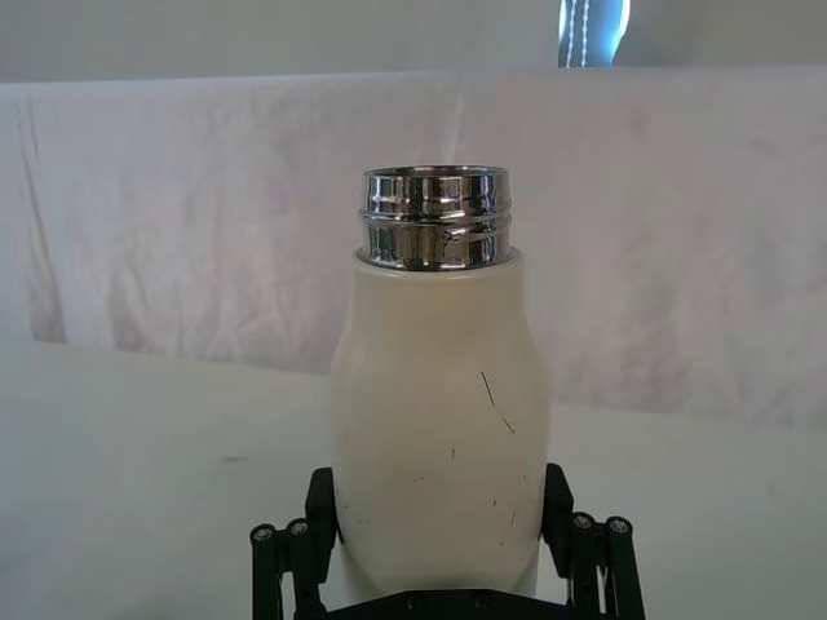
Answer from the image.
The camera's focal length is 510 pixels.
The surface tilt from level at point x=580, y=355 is 89 deg.
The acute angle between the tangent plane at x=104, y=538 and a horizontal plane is 0 deg.
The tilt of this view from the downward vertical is 73 deg.
